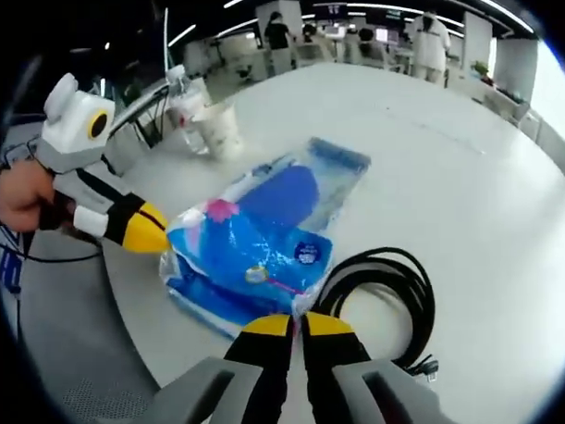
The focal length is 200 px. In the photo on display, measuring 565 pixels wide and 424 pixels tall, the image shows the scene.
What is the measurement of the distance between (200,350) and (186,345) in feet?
0.055

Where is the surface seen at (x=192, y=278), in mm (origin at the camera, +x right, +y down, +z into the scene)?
(-76, 54, 145)

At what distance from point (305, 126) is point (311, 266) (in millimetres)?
280

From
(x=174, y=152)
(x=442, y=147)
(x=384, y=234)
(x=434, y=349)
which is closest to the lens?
(x=434, y=349)

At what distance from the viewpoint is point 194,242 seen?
6.07 inches

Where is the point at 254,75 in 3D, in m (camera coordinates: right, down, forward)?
(-0.614, -2.850, 3.342)

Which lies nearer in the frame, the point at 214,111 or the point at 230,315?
the point at 230,315

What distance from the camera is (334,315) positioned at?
0.444 ft

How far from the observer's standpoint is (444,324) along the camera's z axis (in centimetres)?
10.4

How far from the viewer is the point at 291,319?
0.313ft

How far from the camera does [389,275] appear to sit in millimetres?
136

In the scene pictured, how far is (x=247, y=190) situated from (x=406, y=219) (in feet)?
0.618

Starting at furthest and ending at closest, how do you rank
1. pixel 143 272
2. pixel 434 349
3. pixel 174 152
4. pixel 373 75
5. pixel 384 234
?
pixel 373 75
pixel 174 152
pixel 143 272
pixel 384 234
pixel 434 349

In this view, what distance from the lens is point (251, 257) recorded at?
0.142 meters

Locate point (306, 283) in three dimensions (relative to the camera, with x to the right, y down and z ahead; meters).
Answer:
(0.016, 0.047, 0.122)

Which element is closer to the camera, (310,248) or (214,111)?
(310,248)

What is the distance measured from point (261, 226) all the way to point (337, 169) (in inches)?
4.74

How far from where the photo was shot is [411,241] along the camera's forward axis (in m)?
0.162

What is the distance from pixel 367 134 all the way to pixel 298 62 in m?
2.773

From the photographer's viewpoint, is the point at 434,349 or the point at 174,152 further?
the point at 174,152

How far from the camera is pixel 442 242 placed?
5.97 inches

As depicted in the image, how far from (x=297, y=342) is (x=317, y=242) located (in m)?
0.082

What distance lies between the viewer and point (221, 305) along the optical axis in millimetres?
133
